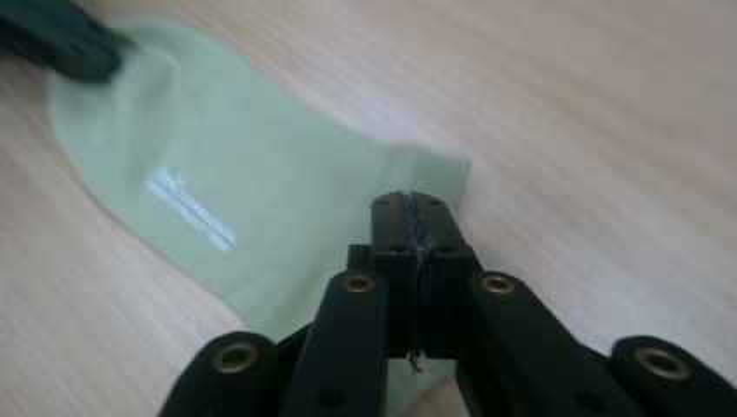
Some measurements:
**Question:** please estimate depth for the spot at pixel column 421, row 61
**Answer:** 6.3 in

**Question:** In this picture, how far from the camera is the spot at pixel column 508, row 46?
**Answer:** 6.4 in

**Question:** Say which is nearer to the lens: the spot at pixel column 440, row 103 or the spot at pixel column 461, row 284.
**Answer:** The spot at pixel column 461, row 284

**Question:** Where along the depth axis is the spot at pixel column 120, row 65, counting from the camera?
**Answer:** 6.2 in

